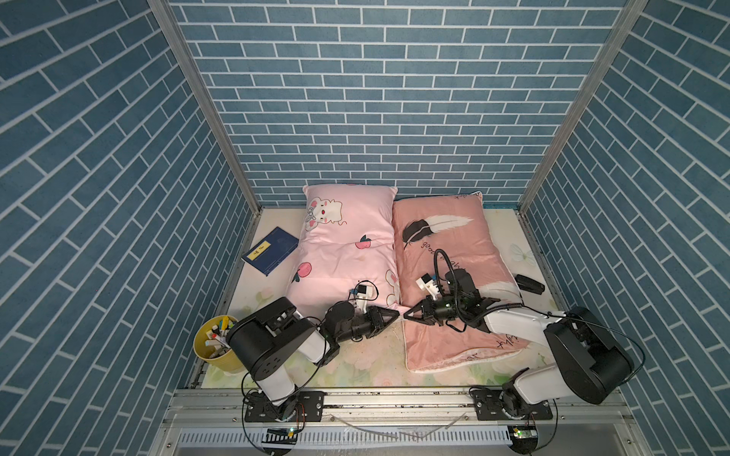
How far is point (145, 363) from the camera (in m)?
0.669
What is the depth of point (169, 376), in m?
0.753
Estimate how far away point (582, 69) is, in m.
0.843
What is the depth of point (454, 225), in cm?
108.0
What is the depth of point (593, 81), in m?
0.842
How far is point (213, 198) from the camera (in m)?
0.953
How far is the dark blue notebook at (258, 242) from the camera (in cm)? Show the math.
Edges: (241, 257), (276, 226)
Real size ≈ 17.5 cm
Size in pixels = √((276 - 241)² + (257 - 226)²) = 47 px
Focal length ≈ 280 px
Distance from the camera = focal length · real size / size in pixels = 280 · 17.5 / 47 = 104.3 cm
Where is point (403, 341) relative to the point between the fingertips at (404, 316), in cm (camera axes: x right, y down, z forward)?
0.2, 8.5, 3.1
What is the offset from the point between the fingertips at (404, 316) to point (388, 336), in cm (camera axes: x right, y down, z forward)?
-4.7, 7.9, 5.1
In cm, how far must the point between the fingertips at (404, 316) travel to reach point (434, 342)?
12.6
